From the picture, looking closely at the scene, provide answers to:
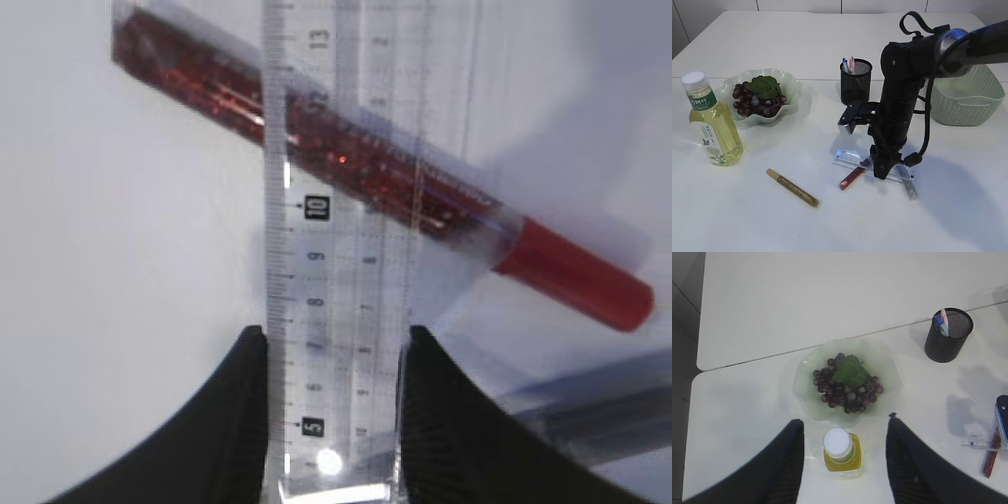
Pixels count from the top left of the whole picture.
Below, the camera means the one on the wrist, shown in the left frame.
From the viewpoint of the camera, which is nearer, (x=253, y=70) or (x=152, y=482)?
(x=152, y=482)

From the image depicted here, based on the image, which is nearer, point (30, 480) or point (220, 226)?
point (220, 226)

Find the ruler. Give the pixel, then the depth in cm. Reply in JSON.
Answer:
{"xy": [337, 261], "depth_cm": 11.8}

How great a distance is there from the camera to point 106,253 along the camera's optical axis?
0.140 m

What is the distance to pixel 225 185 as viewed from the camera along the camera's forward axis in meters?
0.127

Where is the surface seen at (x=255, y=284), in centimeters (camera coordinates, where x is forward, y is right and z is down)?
(13.5, -2.2, 1.4)

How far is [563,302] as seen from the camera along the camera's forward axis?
11.5cm

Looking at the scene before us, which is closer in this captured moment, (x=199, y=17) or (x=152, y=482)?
(x=152, y=482)

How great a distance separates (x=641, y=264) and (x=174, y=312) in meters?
0.117

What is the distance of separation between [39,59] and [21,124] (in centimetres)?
1.8

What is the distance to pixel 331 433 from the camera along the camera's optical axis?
0.426 ft

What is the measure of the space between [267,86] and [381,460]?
0.095m

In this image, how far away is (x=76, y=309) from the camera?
0.483ft

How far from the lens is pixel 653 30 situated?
0.102 meters

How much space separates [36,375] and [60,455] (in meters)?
0.029

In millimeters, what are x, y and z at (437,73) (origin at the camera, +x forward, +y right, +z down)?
(110, 21, -34)

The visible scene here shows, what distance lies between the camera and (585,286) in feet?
0.363

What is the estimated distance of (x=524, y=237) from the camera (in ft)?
0.358
